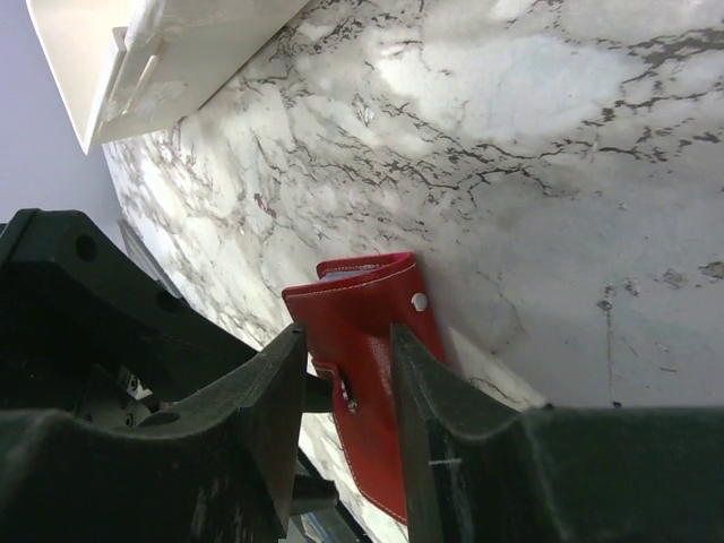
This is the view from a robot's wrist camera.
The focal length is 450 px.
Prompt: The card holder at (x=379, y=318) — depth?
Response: 154 mm

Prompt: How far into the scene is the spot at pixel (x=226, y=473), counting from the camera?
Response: 67 mm

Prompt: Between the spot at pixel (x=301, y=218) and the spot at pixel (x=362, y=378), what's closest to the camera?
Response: The spot at pixel (x=362, y=378)

